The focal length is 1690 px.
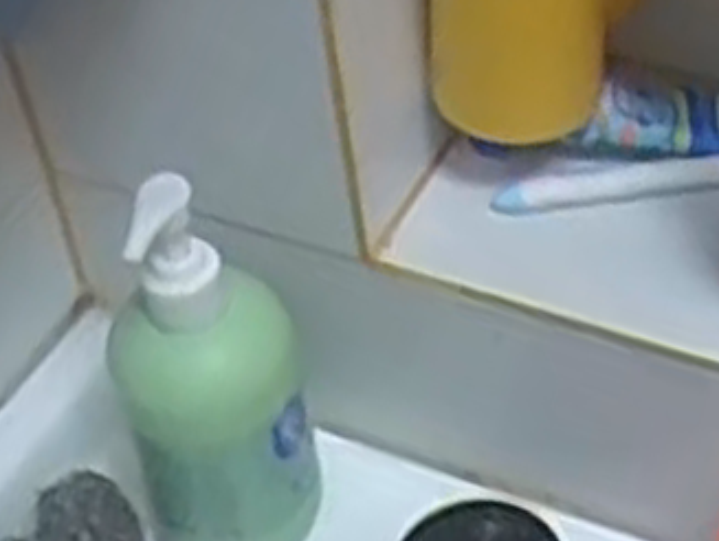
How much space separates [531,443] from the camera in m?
0.70

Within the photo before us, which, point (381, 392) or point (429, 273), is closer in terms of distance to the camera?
point (429, 273)

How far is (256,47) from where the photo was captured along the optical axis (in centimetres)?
61.7

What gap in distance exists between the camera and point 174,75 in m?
0.64

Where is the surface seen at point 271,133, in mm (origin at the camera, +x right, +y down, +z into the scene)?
(-34, -53, 648)

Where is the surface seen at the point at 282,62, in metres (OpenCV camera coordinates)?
(-0.028, -0.076, 0.619)

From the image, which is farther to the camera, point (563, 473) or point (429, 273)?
point (563, 473)

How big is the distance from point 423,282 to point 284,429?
7.8 centimetres

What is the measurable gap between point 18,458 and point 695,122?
30.6 centimetres

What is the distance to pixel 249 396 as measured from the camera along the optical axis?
64.4 cm

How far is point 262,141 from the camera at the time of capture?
653 millimetres

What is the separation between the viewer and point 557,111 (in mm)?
633

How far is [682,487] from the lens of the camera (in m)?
0.70

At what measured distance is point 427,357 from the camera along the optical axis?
2.246 feet

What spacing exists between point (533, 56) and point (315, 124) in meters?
0.09

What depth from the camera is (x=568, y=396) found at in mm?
677

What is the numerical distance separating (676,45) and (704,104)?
0.03 meters

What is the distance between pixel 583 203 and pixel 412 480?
0.482 ft

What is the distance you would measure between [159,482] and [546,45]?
0.746ft

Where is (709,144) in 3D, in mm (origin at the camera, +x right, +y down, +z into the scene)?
(138, -49, 656)
